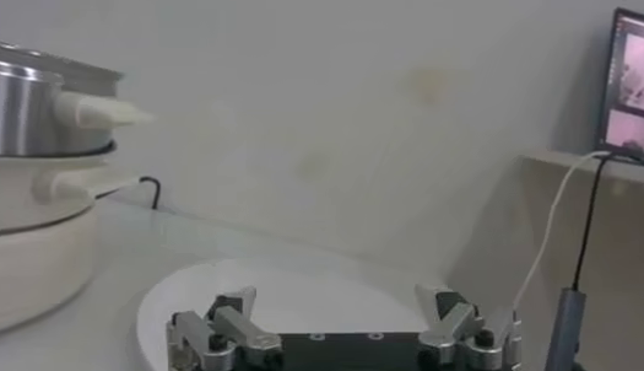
(1) depth from camera for pixel <242, 245>
Solution: ~64.4 cm.
(2) Find the distance between pixel <335, 145> and pixel <283, 129>.
Solution: ~9.3 cm.
(3) How far away from the viewer does pixel <571, 134> sit?
Solution: ~72.4 cm.
(4) What's the camera depth reading for pixel <335, 145>?
Solution: ~70.7 cm.
(5) Is pixel <119, 59> more than 100 cm from where the picture was taken? True or false?
Solution: False.
(6) depth from camera for pixel <330, 98>
Solution: ~69.6 cm.
